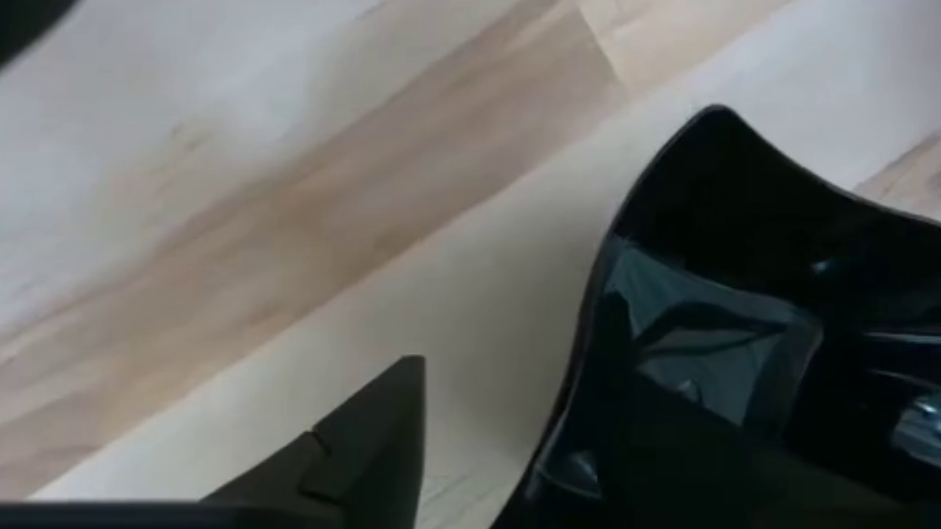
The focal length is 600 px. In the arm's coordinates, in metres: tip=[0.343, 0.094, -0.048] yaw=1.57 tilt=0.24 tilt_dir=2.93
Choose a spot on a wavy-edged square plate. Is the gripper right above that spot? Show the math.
Wavy-edged square plate: pixel (782, 351)
Where the gripper would land: (500, 366)
Offset right in the picture ≈ 0.049 m
Offset up in the picture ≈ 0.007 m
Picture right, in the arm's axes = (cos(yaw), sin(yaw)) = (cos(1.57), sin(1.57)) = (0.001, 1.000)
Picture up, in the arm's axes = (-sin(yaw), cos(yaw)) = (-1.000, 0.001)
Move = offset right * picture right + offset up * picture up = 0.049 * (0.001, 1.000) + 0.007 * (-1.000, 0.001) = (-0.007, 0.049) m
Target = tip + move = (0.343, 0.094) + (-0.007, 0.049) = (0.336, 0.143) m
Length of the move = sqrt((-0.007)^2 + 0.049^2) = 0.049 m
Lined up (within 0.02 m)? 0.049 >= 0.02, so no
